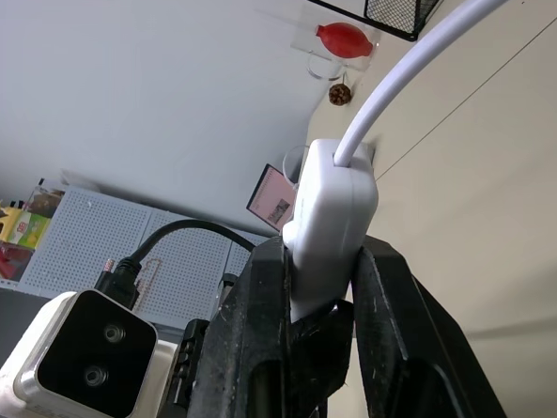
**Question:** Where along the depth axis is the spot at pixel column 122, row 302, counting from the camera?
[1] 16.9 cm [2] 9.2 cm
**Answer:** 1

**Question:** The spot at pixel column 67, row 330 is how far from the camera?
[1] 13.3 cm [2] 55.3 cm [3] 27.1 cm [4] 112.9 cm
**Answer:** 1

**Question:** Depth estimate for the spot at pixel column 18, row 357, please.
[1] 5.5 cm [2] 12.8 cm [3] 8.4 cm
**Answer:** 2

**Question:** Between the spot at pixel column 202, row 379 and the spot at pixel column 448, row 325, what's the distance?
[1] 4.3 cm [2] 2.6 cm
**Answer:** 1

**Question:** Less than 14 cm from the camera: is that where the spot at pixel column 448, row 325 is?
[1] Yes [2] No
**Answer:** 1

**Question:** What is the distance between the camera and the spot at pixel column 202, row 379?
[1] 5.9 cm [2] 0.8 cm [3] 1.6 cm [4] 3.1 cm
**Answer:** 1

